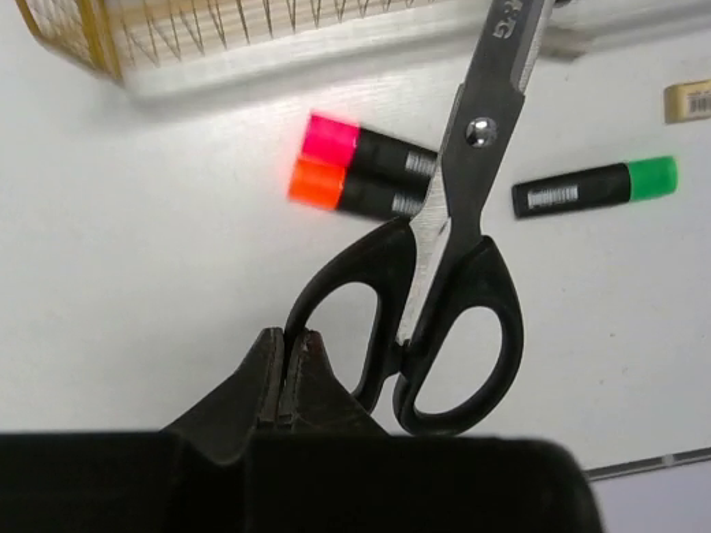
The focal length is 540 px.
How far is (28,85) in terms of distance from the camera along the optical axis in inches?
12.86

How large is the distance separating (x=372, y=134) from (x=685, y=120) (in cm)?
21.2

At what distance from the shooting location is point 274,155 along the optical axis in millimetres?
351

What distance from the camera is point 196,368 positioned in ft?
1.20

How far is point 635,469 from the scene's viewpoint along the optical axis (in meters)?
0.41

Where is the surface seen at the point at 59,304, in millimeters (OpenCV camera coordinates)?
(-202, 26, 349)

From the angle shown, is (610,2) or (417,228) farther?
(610,2)

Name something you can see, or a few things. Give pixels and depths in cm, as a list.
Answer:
- black-handled scissors (468, 208): 12.9 cm

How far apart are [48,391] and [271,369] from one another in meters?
0.33

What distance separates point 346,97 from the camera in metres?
0.35

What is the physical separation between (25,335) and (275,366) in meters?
0.32

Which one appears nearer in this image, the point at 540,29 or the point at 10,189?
the point at 540,29

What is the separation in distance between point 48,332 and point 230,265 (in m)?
0.14

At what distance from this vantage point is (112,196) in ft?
1.12

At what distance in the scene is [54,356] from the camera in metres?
0.35

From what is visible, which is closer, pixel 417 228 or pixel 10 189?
pixel 417 228

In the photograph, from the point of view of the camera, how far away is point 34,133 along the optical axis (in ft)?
1.09

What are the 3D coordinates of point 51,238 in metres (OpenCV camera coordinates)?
(-0.203, -0.019, 0.342)
